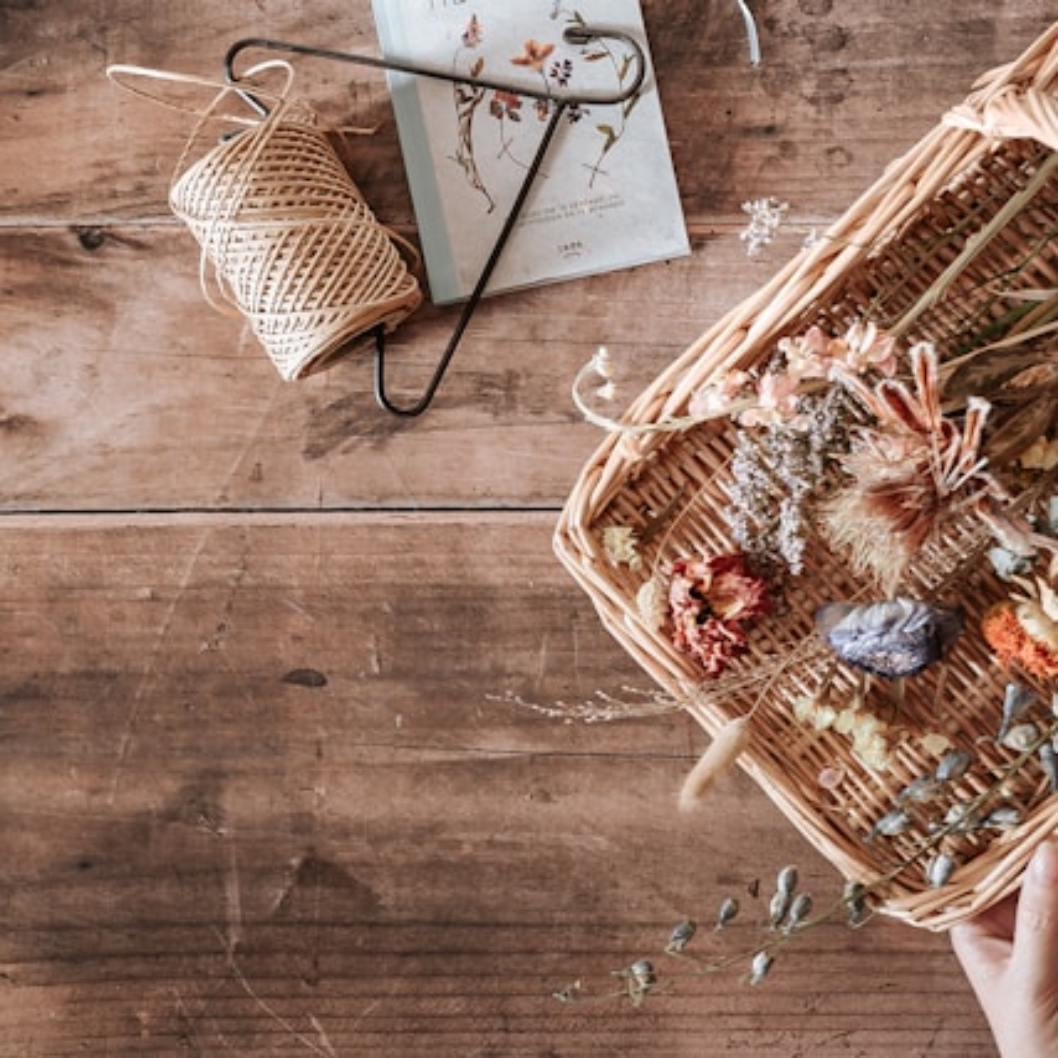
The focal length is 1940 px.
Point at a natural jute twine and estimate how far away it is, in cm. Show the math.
Pixel: (291, 236)
Edges: (159, 73), (350, 340)
Span in pixels = √((350 - 159)² + (340 - 73)²) = 328 px
Actual span ≈ 15.8 cm
Depth = focal length × actual span / span in pixels = 1940 × 15.8 / 328 = 93.5 cm
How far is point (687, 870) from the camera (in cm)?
100.6
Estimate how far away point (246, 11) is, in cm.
99.5
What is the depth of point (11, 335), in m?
1.007
